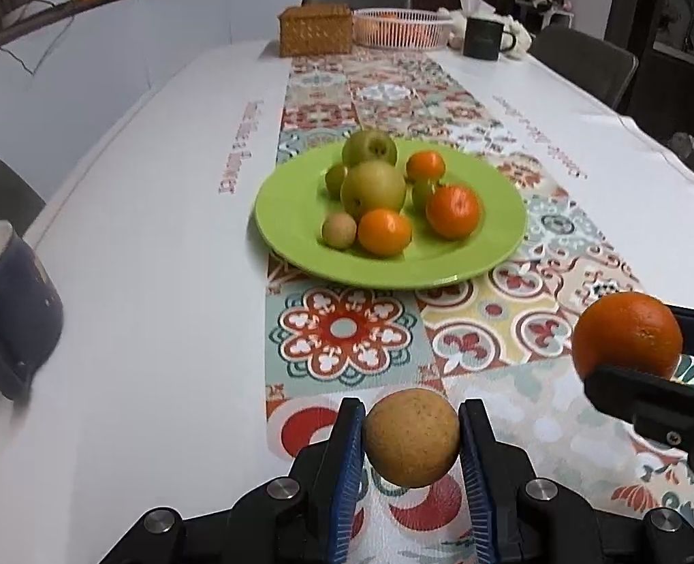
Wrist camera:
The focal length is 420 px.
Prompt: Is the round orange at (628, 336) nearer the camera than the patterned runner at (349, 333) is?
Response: Yep

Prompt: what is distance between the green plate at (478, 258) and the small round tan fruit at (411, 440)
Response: 20.0 cm

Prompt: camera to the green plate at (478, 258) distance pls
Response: 27.6 cm

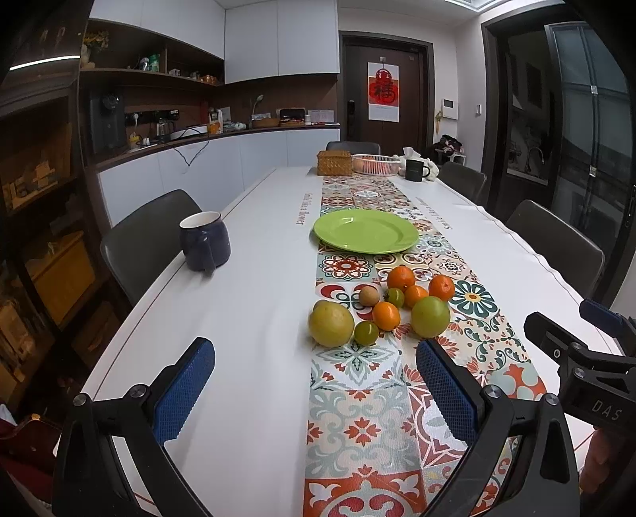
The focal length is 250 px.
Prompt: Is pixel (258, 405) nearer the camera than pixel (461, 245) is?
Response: Yep

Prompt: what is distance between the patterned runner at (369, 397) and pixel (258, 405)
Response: 10.9 cm

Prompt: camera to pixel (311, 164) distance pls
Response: 202.8 cm

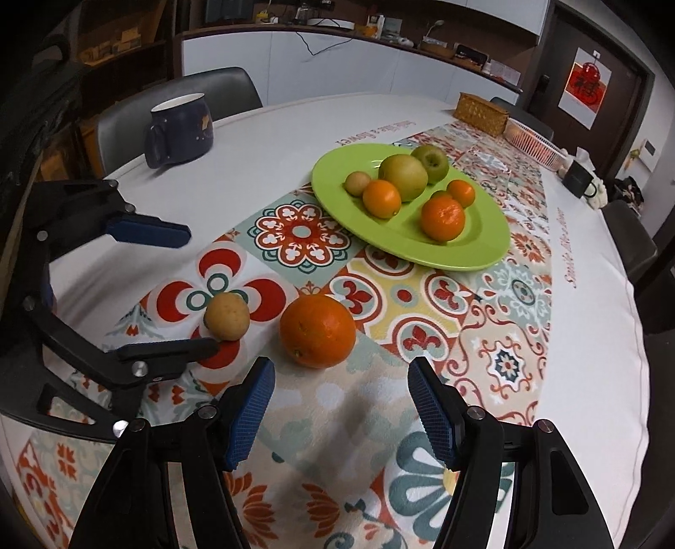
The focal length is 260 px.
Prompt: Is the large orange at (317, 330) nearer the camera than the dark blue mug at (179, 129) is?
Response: Yep

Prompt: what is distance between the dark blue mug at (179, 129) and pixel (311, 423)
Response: 34.2 cm

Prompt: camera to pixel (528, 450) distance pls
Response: 5.9 cm

